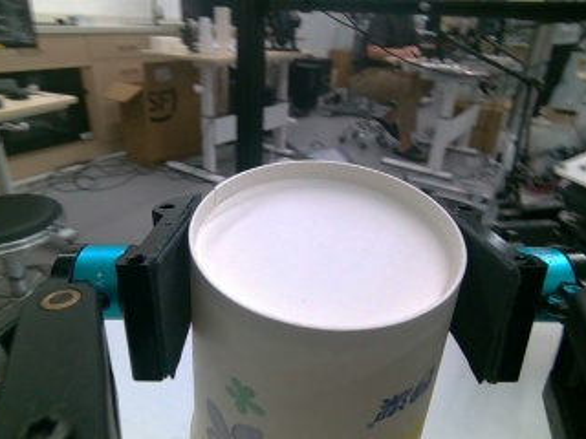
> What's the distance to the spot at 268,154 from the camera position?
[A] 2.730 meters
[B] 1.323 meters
A
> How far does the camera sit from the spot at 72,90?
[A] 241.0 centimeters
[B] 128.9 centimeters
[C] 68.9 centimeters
A
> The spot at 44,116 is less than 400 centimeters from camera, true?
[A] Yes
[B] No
A
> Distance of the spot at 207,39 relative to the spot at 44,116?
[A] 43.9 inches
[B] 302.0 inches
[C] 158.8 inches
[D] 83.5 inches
A
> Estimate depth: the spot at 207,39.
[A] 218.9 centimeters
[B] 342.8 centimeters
A
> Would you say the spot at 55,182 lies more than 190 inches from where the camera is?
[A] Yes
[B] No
B
